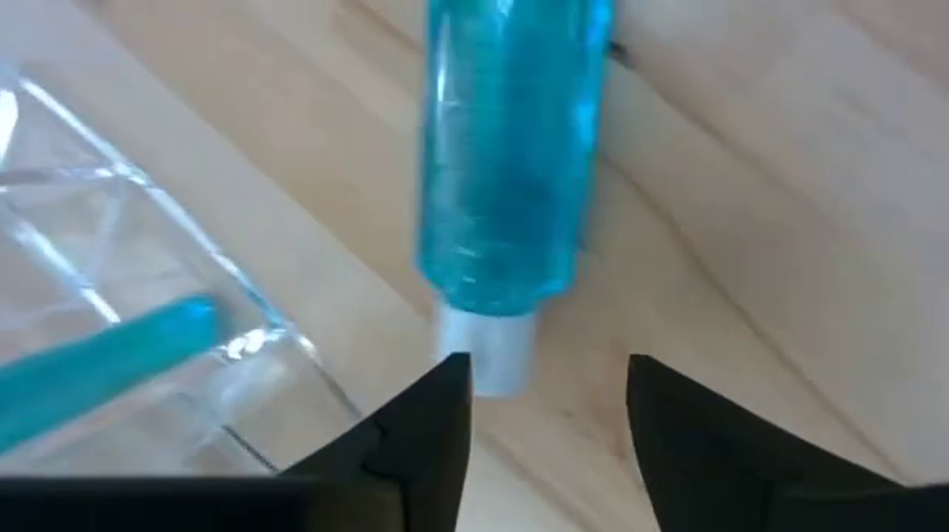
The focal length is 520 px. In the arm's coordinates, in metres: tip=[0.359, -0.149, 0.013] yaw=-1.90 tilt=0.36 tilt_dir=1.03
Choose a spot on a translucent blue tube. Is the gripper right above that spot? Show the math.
Translucent blue tube: pixel (512, 167)
Spot straight below the gripper: (572, 337)
Gap right in the picture ≈ -0.009 m
Gap up in the picture ≈ 0.044 m
Picture right, in the arm's axes = (cos(yaw), sin(yaw)) = (cos(-1.90), sin(-1.90)) = (-0.323, -0.946)
Picture up, in the arm's axes = (-sin(yaw), cos(yaw)) = (0.946, -0.323)
Move = gap right * picture right + gap up * picture up = -0.009 * (-0.323, -0.946) + 0.044 * (0.946, -0.323) = (0.045, -0.006) m
Target = tip + move = (0.359, -0.149) + (0.045, -0.006) = (0.404, -0.155) m
Length of the move = sqrt(0.045^2 + (-0.006)^2) = 0.045 m
Lined up (within 0.02 m)? 0.045 >= 0.02, so no
